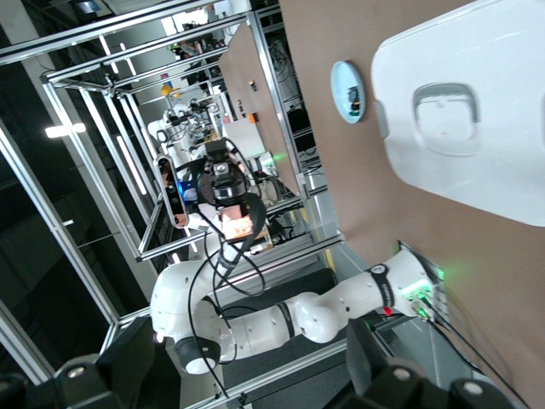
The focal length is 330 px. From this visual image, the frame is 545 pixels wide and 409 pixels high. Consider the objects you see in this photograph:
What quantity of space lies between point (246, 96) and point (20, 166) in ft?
6.46

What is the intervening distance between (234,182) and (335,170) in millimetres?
1028

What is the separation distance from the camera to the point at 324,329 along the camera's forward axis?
86.0cm

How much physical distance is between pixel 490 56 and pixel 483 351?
2.459 feet

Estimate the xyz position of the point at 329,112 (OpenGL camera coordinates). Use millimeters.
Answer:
(202, 342, -1202)

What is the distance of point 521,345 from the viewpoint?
66.5cm

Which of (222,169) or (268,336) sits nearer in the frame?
(222,169)

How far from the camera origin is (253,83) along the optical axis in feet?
7.77

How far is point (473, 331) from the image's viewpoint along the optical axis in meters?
0.81

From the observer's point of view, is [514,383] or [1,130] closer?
[514,383]

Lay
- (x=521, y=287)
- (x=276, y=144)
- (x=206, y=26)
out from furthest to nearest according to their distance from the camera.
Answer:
1. (x=276, y=144)
2. (x=206, y=26)
3. (x=521, y=287)

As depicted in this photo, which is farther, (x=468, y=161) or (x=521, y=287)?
(x=521, y=287)

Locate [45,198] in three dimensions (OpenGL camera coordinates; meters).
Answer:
(-0.935, 0.028, -1.333)

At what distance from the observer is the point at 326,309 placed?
88.2 cm

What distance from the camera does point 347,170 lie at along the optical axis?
1.24 m

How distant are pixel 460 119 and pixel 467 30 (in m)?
0.10

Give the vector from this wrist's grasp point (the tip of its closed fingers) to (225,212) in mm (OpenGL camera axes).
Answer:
(-47, 52, -225)

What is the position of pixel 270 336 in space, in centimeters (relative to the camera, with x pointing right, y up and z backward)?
(-1.1, -35.2, -88.3)

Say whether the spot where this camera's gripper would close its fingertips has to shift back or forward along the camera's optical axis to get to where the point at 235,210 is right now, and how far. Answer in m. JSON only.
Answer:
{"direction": "forward", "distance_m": 0.223}

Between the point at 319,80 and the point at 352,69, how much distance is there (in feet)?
0.96

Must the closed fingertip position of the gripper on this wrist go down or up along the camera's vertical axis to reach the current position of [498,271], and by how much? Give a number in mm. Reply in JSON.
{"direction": "down", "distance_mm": 71}

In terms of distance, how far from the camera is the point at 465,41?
1.157ft

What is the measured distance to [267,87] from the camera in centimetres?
199.5

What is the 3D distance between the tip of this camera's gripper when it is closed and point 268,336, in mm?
775

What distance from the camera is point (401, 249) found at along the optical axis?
103.8 cm

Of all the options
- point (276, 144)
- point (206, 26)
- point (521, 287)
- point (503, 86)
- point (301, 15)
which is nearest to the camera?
point (503, 86)

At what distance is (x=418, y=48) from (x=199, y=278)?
591 mm
